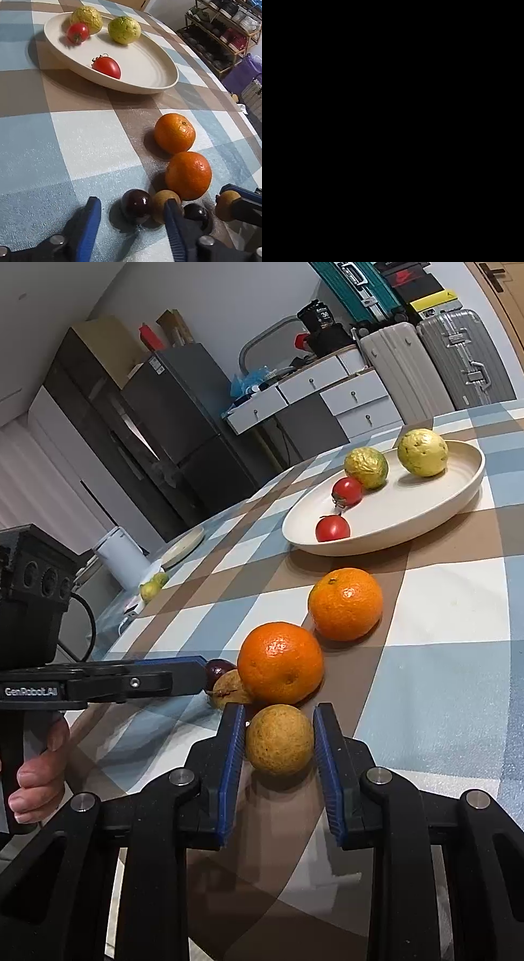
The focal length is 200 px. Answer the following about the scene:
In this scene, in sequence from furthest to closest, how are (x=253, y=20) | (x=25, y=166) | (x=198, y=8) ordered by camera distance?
(x=198, y=8) → (x=253, y=20) → (x=25, y=166)

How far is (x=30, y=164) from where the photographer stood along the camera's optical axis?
0.407 ft

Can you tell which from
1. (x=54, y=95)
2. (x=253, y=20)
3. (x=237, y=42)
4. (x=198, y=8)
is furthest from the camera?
(x=198, y=8)

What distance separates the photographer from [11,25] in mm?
220

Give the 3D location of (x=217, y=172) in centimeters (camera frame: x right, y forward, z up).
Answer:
(10.8, 22.1, -4.9)

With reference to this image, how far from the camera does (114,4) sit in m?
0.506

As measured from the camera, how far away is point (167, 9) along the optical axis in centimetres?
213.2

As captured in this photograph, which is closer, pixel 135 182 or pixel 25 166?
pixel 25 166

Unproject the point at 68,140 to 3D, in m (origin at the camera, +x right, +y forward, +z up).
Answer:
(-0.050, 0.152, -0.007)

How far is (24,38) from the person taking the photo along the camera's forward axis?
21.2 cm

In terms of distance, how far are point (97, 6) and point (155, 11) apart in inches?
91.39

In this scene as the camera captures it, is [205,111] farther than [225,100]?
No

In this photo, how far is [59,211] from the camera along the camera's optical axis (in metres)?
0.114

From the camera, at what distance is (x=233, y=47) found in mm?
1344

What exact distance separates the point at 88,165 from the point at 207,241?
0.340 ft

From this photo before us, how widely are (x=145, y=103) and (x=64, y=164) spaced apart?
0.427 ft

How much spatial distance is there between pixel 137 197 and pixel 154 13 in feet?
9.077

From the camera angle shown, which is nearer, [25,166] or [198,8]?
[25,166]

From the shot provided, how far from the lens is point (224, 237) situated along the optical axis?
16.1 cm

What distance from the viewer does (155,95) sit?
0.257m

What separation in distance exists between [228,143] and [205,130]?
0.175ft

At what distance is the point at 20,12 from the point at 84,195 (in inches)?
13.12

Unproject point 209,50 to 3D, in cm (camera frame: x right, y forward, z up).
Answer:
(70.5, 157.9, 75.2)
